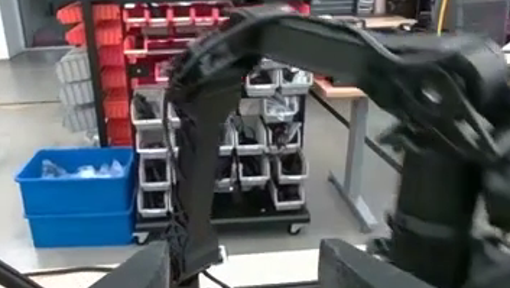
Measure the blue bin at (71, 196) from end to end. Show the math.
Real span ≈ 57.3 cm
Edges: (18, 183), (133, 179)
Span in the image = sqrt((133 - 18)^2 + (183 - 179)^2) = 115 px
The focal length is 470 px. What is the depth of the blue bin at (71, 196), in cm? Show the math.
Distance from the camera = focal length * real span / span in the image = 470 * 57.3 / 115 = 234.2 cm
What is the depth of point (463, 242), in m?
0.336
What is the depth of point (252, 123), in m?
2.416
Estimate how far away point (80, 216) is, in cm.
239.0
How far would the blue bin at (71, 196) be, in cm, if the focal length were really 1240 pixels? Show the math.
Distance from the camera = focal length * real span / span in the image = 1240 * 57.3 / 115 = 617.8 cm
